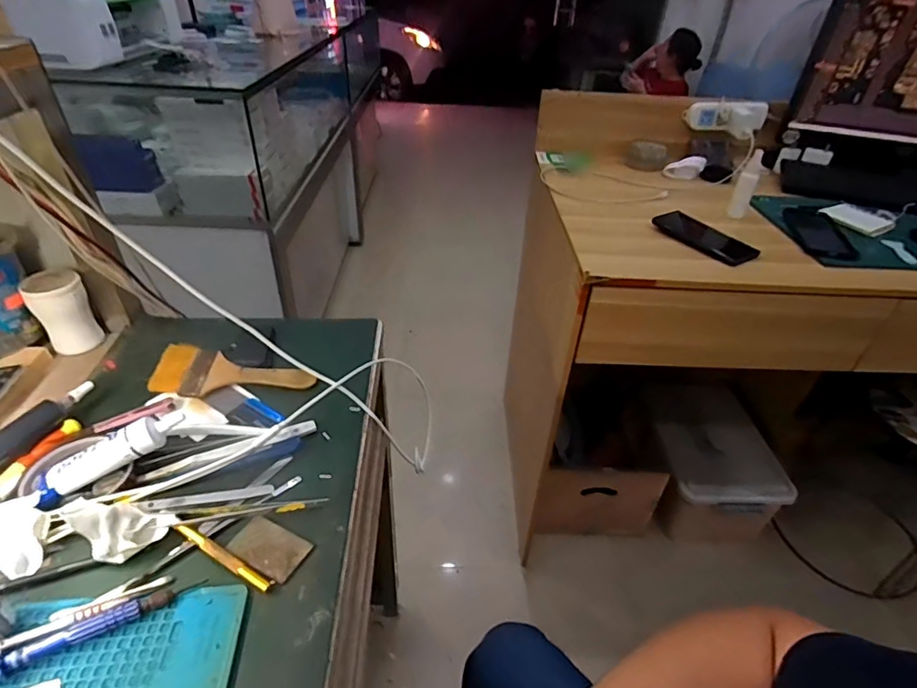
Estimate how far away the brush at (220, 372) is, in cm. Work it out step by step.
Opposite edges: (155, 367), (316, 381)
Actual span parallel to the image plane ≈ 17.6 cm
Span in the image = sqrt((316 - 155)^2 + (381 - 367)^2) = 162 px
Focal length ≈ 500 px
Depth = focal length * actual span / span in the image = 500 * 17.6 / 162 = 54.3 cm
